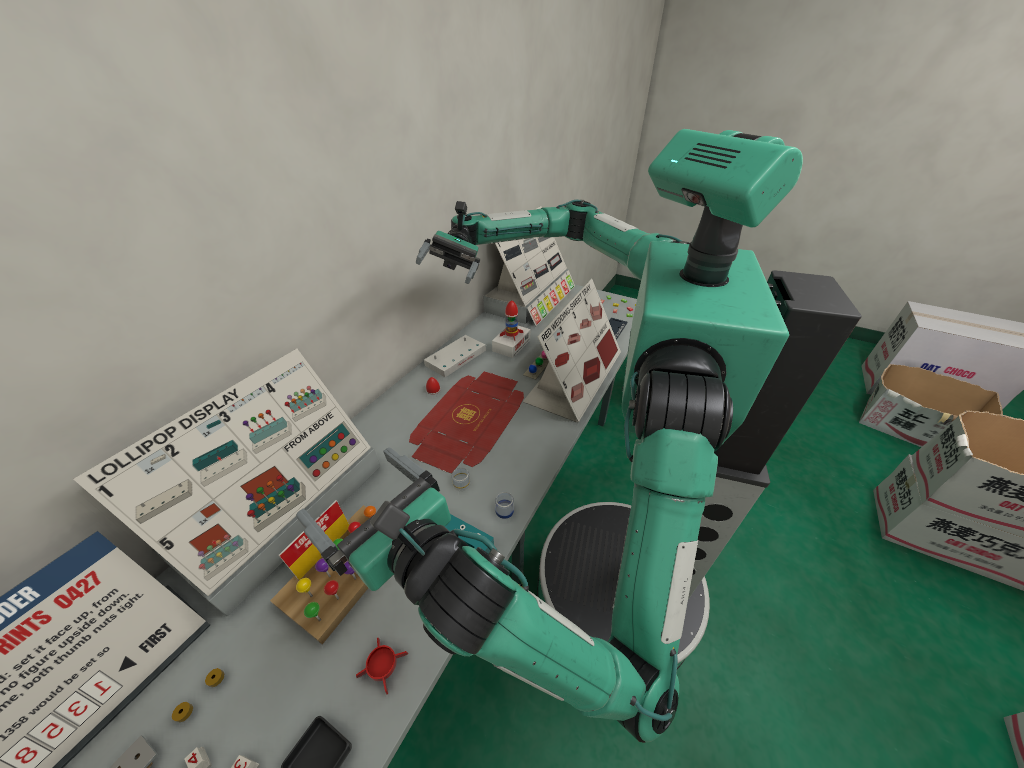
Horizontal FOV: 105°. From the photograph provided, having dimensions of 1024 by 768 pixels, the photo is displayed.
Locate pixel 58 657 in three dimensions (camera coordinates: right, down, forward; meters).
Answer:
(-0.729, 0.440, 0.633)

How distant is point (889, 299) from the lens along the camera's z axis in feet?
9.06

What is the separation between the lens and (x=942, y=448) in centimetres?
157.6

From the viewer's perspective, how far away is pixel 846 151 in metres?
2.46

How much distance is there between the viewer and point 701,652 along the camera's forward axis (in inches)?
56.19

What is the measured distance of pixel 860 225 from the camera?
103.03 inches

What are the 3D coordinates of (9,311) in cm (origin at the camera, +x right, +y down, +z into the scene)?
(-71.0, -10.2, 55.7)

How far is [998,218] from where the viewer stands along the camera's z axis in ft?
7.55

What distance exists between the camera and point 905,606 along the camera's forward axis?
1546 millimetres

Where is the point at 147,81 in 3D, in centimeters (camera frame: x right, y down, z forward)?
(-55.9, -46.4, 60.4)

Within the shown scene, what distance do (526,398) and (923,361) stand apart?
8.294 feet

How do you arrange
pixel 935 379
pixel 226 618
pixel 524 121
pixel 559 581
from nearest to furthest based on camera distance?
pixel 226 618
pixel 559 581
pixel 524 121
pixel 935 379

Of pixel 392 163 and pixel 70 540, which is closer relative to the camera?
pixel 70 540

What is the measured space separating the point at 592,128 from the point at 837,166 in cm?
168.7

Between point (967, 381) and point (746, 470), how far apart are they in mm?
2496

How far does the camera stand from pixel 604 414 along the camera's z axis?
2.23m

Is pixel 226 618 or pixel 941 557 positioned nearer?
pixel 226 618

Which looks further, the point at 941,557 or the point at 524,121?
the point at 941,557

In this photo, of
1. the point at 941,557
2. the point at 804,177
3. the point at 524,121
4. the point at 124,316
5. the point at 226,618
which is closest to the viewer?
the point at 124,316

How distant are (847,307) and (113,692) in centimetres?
136.3

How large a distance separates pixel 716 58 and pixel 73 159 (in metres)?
3.25

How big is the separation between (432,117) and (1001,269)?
3.47 meters

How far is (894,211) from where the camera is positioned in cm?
249.9
